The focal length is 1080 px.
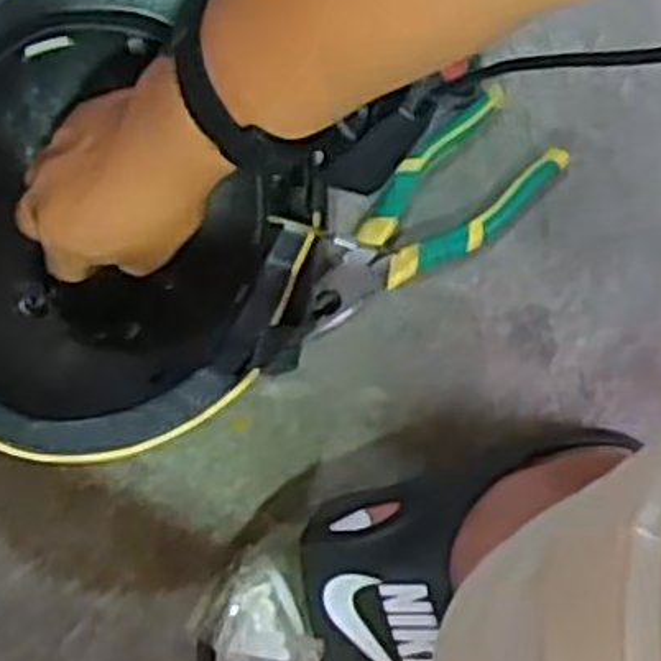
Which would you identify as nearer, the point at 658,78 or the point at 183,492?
the point at 183,492

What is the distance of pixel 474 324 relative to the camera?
654 millimetres

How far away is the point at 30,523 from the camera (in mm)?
619

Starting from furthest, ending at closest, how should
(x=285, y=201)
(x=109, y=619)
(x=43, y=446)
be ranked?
1. (x=109, y=619)
2. (x=285, y=201)
3. (x=43, y=446)

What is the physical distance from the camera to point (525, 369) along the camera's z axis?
649 millimetres

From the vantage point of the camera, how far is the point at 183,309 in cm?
61.1

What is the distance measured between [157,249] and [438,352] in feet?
0.656

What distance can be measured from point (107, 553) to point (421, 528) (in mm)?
183

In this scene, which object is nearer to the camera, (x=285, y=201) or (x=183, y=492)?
(x=285, y=201)

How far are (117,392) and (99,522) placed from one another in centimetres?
9.8

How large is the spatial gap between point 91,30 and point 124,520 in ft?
0.902

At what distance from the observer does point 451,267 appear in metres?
0.654

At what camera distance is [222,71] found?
16.33 inches

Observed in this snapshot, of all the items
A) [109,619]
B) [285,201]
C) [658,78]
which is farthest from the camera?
[658,78]

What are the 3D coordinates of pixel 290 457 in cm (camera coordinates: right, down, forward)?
(-2.3, 7.4, 62.8)

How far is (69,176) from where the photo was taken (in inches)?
20.17

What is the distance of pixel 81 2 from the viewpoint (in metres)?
0.557

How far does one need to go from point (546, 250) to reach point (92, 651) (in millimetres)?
351

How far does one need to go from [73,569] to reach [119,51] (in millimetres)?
293

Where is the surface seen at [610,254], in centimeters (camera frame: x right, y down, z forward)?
(17.2, -4.7, 66.8)

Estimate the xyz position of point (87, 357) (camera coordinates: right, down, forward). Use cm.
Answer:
(-13.3, 1.5, 58.8)

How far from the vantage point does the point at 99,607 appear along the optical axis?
23.84 inches

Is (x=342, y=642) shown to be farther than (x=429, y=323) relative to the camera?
No
